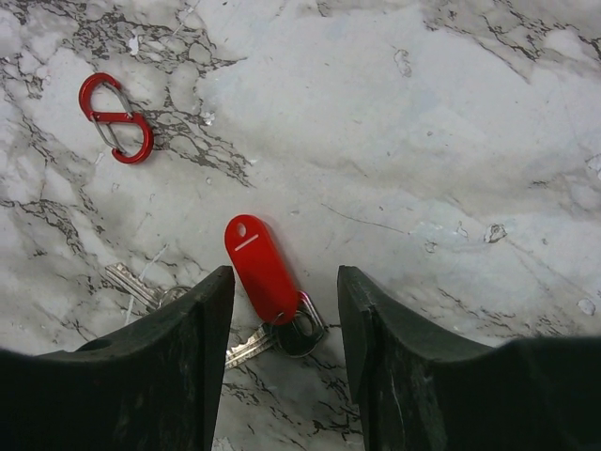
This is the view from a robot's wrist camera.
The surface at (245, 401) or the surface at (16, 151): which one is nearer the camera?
the surface at (245, 401)
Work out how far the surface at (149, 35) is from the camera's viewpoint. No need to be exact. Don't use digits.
eighteen centimetres
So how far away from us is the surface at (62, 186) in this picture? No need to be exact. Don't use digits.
eighteen centimetres
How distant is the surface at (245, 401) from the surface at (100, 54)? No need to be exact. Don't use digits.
eighteen centimetres
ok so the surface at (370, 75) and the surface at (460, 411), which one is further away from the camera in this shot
the surface at (370, 75)
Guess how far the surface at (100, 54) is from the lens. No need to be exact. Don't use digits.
eighteen centimetres
